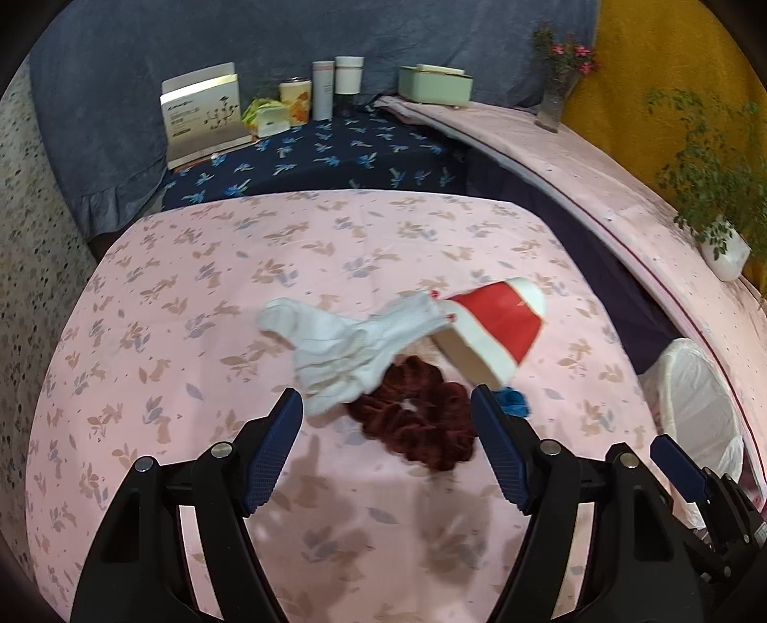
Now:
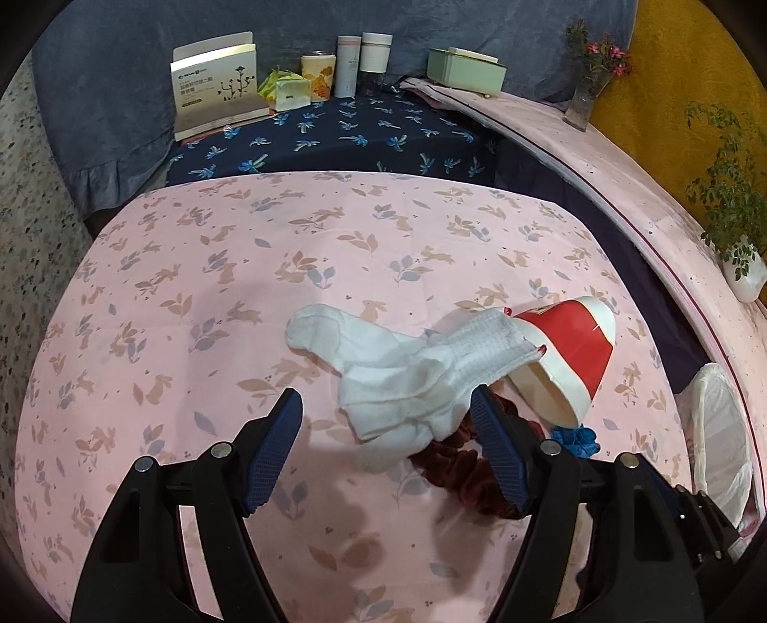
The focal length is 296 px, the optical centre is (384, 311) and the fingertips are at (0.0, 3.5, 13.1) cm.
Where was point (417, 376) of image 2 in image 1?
[347, 342]
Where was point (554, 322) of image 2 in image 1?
[478, 300]
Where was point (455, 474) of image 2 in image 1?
[390, 427]
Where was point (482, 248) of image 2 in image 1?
[427, 247]
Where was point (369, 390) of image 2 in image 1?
[313, 356]
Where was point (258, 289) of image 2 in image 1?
[238, 290]
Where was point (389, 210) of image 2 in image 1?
[347, 221]
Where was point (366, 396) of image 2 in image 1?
[310, 360]
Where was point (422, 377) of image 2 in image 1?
[350, 341]
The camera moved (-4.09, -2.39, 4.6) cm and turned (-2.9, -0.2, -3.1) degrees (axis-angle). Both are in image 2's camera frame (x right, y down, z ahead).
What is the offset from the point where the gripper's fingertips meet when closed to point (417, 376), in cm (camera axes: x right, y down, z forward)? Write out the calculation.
In image 1: (347, 342)
Lens distortion: small
With the camera's turn undone = (347, 342) rotated by (2.9, 0.2, 3.1) degrees = (347, 325)
Disparity in x = 347 - 417 = -70 px
Pixels from centre = 347 - 384 = -37 px
Depth = (focal length * move right - pixels from centre * move ahead) / disparity = (296 * (-4.09) - (-37) * 4.6) / (-70) = (-1210.64 - (-170.2)) / (-70) = -1040.44 / (-70) = 14.9 cm
Right of the camera = (x - centre x) * depth / focal length = (417 - 384) * 14.9 / 296 = 1.7 cm
Down from the camera = (y - centre y) * depth / focal length = (376 - 311) * 14.9 / 296 = 3.3 cm
From the fingertips = (right, down, depth) - fingertips = (1.7, 3.3, 14.9) - (0.0, 3.5, 13.1) = (1.7, -0.2, 1.8) cm
Is that point where the fingertips would close? no
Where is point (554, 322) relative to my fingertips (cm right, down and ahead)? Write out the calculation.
In image 1: (478, 300)
Lens distortion: too large to triangulate
Depth by eye ≈ 17.8 cm
Right of the camera ≈ 11.6 cm
Down from the camera ≈ 0.8 cm
From the fingertips = (right, down, depth) - fingertips = (11.6, 0.8, 17.8) - (0.0, 3.5, 13.1) = (11.6, -2.7, 4.7) cm
Is that point where the fingertips would close? no
